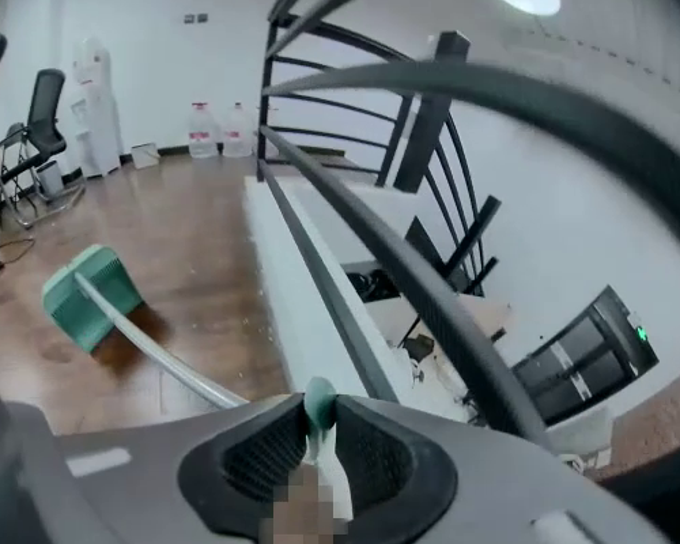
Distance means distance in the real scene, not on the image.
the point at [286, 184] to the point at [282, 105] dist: 1.35 m
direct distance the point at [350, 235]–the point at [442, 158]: 0.99 m
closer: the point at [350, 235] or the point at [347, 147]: the point at [350, 235]
